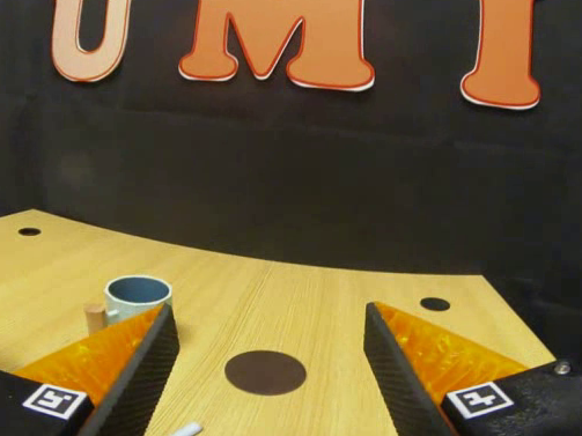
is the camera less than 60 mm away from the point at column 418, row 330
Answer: nope
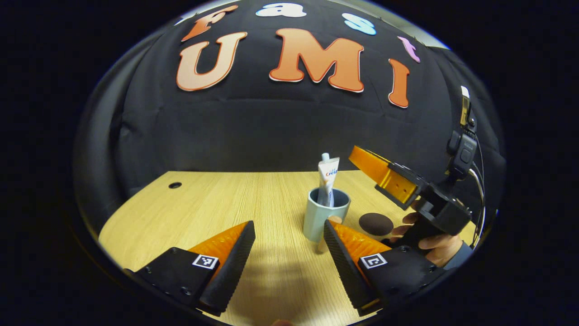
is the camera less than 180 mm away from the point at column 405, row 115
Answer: nope
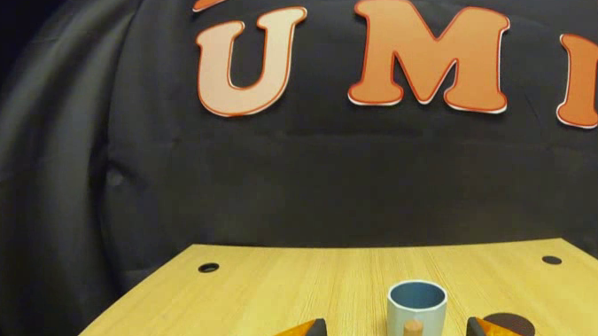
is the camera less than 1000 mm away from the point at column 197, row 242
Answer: yep
